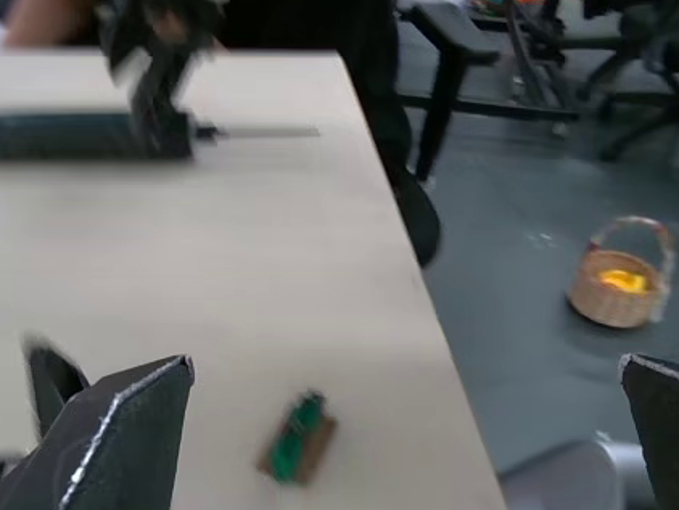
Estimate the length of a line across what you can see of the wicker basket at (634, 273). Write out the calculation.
Actual size ≈ 18.7 cm
Edge pixels: (584, 257), (669, 285)
Size in pixels = √((669 − 584)² + (285 − 257)²) = 89 px
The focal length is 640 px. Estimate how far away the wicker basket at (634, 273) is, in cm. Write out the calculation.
Distance from the camera = focal length × actual size ÷ size in pixels = 640 × 18.7 ÷ 89 = 134.5 cm
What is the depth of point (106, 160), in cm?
46.2
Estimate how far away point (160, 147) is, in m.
0.455
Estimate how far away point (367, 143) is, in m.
0.514
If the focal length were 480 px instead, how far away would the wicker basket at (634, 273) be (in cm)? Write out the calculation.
Distance from the camera = focal length × actual size ÷ size in pixels = 480 × 18.7 ÷ 89 = 100.9 cm
